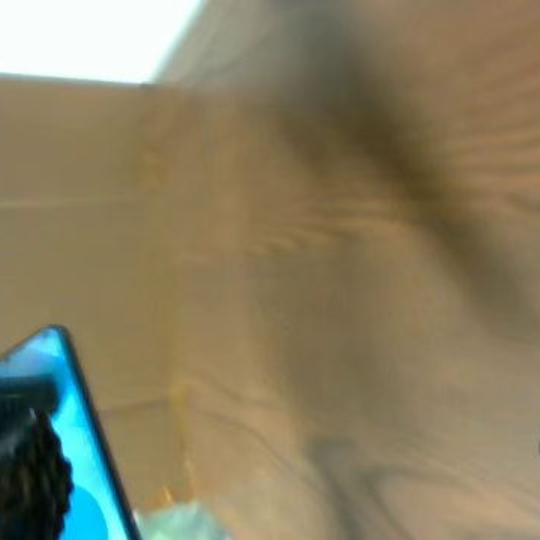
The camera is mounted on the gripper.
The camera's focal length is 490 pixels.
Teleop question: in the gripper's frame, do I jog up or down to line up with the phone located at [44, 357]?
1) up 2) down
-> 2) down
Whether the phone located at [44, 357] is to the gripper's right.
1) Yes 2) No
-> 2) No
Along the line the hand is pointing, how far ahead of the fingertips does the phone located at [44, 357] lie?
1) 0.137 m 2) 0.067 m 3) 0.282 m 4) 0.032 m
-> 1) 0.137 m
